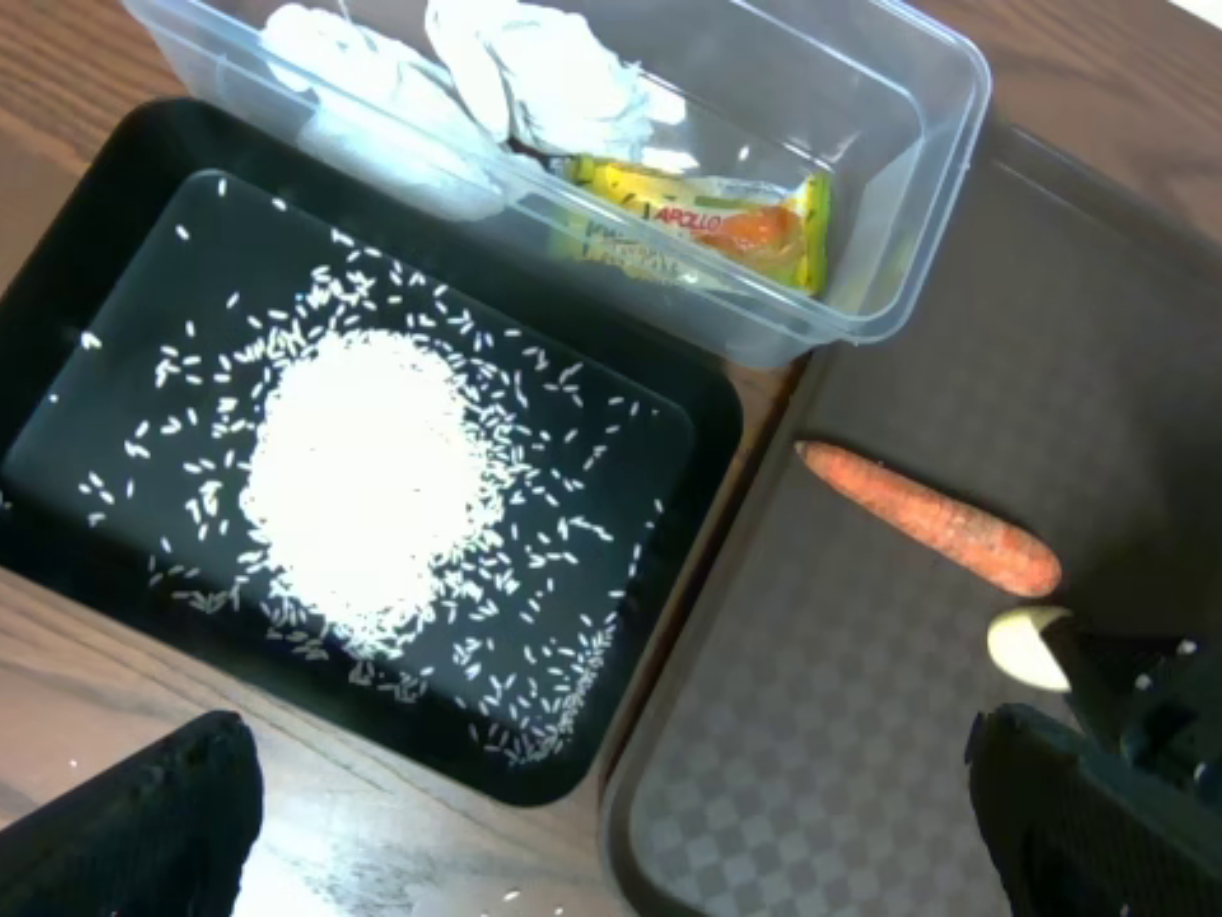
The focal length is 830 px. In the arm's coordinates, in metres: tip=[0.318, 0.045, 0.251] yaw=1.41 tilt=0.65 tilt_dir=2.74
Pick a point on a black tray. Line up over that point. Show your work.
Black tray: pixel (204, 217)
Going straight down, the gripper lands at: (496, 641)
Gap right in the image ~ -0.130 m
Gap up in the image ~ 0.176 m
Image right, in the arm's axes = (cos(yaw), sin(yaw)) = (cos(1.41), sin(1.41)) = (0.160, 0.987)
Image up, in the arm's axes = (-sin(yaw), cos(yaw)) = (-0.987, 0.160)
Move = gap right * image right + gap up * image up = -0.130 * (0.160, 0.987) + 0.176 * (-0.987, 0.160) = (-0.195, -0.100) m
Target = tip + move = (0.318, 0.045) + (-0.195, -0.100) = (0.123, -0.055) m
Distance to move = sqrt((-0.195)**2 + (-0.100)**2) = 0.219 m
Lined up before the move (within 0.02 m)? 0.219 >= 0.02, so no
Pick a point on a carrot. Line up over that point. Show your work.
Carrot: pixel (950, 526)
Going straight down, the gripper lands at: (496, 641)
Gap right in the image ~ 0.203 m
Gap up in the image ~ 0.051 m
Image right, in the arm's axes = (cos(yaw), sin(yaw)) = (cos(1.41), sin(1.41)) = (0.160, 0.987)
Image up, in the arm's axes = (-sin(yaw), cos(yaw)) = (-0.987, 0.160)
Move = gap right * image right + gap up * image up = 0.203 * (0.160, 0.987) + 0.051 * (-0.987, 0.160) = (-0.018, 0.209) m
Target = tip + move = (0.318, 0.045) + (-0.018, 0.209) = (0.300, 0.254) m
Distance to move = sqrt((-0.018)**2 + 0.209**2) = 0.210 m
Lined up before the move (within 0.02 m)? 0.210 >= 0.02, so no
